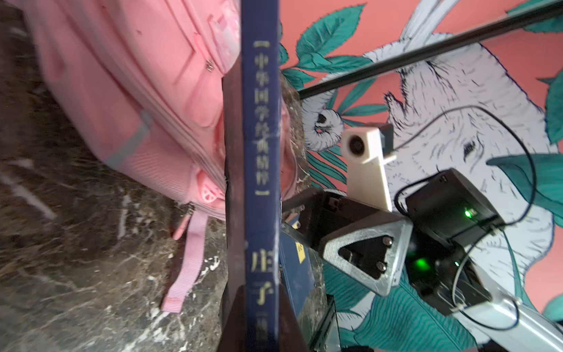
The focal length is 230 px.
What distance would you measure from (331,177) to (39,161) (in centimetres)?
83.2

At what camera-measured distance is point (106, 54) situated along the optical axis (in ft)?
0.55

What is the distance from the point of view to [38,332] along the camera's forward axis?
0.481 ft

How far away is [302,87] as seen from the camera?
916mm

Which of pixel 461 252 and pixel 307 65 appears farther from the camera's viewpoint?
pixel 307 65

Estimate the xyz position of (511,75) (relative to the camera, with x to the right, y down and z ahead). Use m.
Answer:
(0.660, -0.274, 0.721)

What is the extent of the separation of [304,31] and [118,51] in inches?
22.70

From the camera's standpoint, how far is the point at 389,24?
673 millimetres

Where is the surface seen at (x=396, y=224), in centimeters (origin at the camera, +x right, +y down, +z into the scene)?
(9.6, 3.8, 20.8)

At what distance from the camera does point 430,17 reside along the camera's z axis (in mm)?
673

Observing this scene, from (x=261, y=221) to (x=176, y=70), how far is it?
0.25 metres

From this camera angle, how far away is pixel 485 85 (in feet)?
2.44

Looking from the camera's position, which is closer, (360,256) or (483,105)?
(360,256)

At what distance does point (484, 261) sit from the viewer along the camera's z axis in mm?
725

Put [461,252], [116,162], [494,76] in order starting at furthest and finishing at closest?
[494,76], [461,252], [116,162]

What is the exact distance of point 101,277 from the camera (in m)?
0.19

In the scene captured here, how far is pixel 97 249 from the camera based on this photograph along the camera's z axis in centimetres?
18.5

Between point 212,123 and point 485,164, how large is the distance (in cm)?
82.0

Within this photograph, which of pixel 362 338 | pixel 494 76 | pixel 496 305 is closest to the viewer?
pixel 496 305

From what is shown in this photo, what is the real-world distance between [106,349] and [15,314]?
7.3 centimetres

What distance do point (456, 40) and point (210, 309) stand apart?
957 millimetres

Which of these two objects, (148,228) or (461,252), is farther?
(461,252)

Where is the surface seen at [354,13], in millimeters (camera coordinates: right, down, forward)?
(191, -400, 612)
